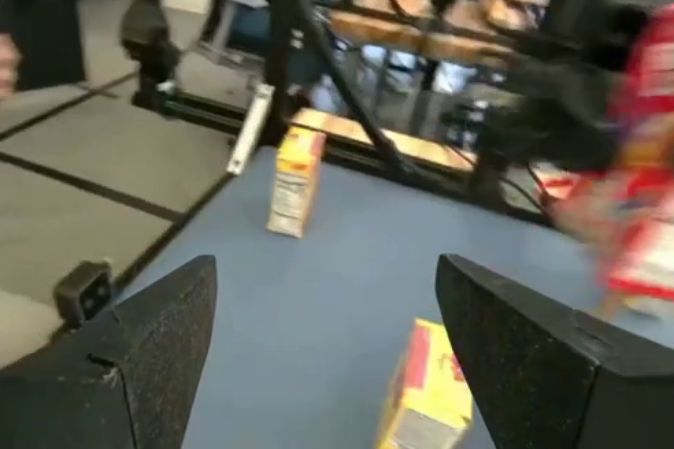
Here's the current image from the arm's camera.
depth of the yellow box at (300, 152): 520 mm
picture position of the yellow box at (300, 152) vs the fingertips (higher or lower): higher
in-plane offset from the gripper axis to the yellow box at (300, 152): left: 7 mm / down: 75 mm
